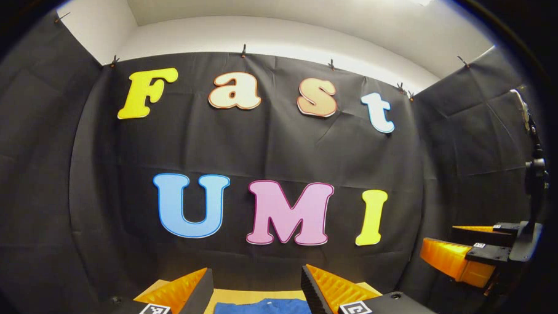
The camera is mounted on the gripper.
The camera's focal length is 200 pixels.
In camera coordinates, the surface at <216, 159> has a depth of 80 cm.
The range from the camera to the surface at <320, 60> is 114 cm.
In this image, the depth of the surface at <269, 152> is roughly 85 cm.
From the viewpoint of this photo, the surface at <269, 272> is 74 cm away.
